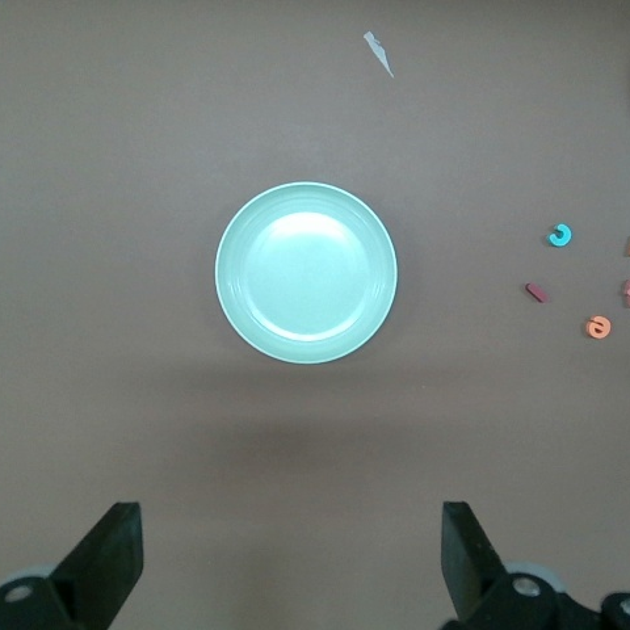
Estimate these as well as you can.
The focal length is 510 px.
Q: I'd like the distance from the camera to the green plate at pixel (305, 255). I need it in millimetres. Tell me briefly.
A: Roughly 570 mm from the viewpoint.
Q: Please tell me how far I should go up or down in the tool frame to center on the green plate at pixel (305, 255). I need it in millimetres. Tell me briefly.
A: About 99 mm up.
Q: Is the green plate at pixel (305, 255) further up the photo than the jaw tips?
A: Yes.
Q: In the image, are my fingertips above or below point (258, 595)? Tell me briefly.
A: The fingertips appear above point (258, 595) in the image.
